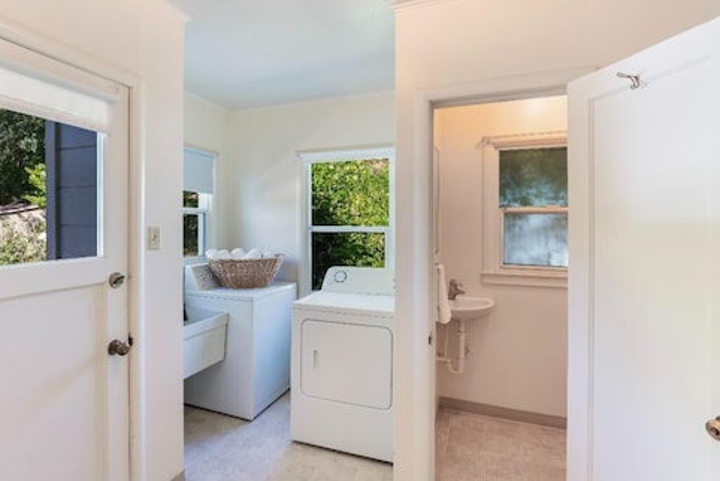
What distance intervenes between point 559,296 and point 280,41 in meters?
2.46

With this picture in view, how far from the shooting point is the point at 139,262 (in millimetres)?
1643

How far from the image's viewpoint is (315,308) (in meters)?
2.40

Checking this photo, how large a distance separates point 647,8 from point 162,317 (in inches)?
95.9

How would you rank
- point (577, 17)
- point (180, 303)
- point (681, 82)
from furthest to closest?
1. point (180, 303)
2. point (577, 17)
3. point (681, 82)

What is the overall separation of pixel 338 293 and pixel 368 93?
1.64m

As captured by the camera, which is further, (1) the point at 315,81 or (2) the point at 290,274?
(2) the point at 290,274

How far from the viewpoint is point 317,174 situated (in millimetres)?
3456

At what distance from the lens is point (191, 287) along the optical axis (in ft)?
9.42

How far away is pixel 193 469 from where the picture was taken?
2162mm

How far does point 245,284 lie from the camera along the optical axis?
2932 mm

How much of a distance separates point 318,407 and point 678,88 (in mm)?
2260

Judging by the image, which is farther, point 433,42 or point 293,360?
point 293,360

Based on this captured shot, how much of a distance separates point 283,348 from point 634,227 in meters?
2.46

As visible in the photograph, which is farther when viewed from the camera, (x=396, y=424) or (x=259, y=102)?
(x=259, y=102)

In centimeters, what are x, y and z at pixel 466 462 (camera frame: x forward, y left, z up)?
(239, -61, -129)

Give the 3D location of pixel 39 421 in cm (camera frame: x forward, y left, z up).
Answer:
(132, 114, -64)

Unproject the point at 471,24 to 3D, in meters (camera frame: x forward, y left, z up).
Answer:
(1.74, -0.50, 0.99)

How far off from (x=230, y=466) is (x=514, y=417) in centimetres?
195

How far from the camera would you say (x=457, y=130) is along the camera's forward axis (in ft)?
9.61

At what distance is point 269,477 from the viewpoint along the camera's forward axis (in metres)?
2.14

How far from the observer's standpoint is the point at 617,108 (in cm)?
138

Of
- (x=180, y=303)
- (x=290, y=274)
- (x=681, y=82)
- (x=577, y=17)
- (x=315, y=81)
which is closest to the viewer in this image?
(x=681, y=82)
